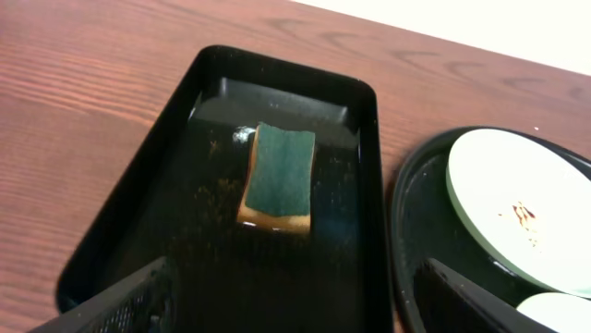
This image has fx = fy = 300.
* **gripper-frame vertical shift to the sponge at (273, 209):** Down by 5.1 cm.
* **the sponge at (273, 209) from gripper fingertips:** 12.2 cm.
